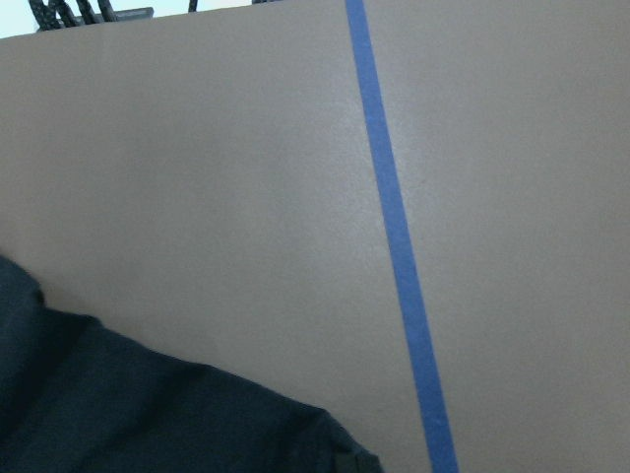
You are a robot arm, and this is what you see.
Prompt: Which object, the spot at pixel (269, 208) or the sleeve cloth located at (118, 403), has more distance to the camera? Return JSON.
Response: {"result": "spot at pixel (269, 208)"}

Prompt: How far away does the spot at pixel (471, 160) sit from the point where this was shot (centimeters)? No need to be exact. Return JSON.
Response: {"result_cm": 22}

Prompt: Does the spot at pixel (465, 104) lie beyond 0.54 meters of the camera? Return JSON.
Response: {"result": false}

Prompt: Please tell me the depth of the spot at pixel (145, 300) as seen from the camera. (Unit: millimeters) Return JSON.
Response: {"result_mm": 200}

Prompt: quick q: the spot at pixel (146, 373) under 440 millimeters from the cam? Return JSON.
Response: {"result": true}

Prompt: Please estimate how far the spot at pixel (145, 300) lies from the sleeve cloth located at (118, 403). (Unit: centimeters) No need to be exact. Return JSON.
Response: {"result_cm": 4}

